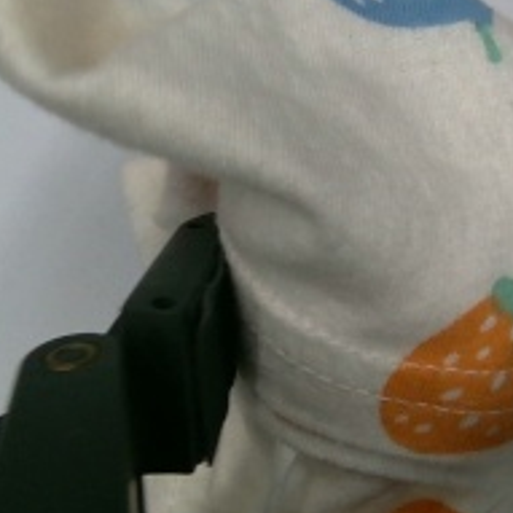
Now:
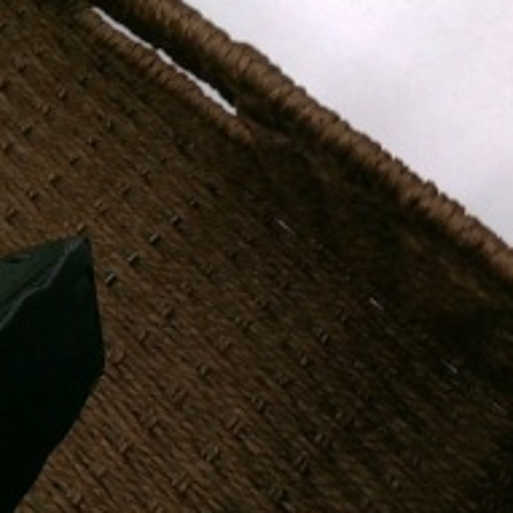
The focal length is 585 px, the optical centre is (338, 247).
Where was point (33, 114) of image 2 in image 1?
out of view
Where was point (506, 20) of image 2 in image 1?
out of view
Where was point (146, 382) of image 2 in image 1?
out of view
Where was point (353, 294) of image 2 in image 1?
out of view
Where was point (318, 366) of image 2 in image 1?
out of view
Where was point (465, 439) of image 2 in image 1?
out of view
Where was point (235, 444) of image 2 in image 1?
out of view
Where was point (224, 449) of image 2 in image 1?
out of view
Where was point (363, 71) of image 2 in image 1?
out of view
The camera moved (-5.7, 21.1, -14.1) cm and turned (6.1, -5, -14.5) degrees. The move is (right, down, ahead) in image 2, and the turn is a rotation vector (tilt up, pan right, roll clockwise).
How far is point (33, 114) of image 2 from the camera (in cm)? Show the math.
In image 1: out of view, so can't triangulate
Depth by eye ≈ 25.1 cm
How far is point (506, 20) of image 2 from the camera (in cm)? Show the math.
In image 1: out of view, so can't triangulate
Depth by eye ≈ 25.4 cm
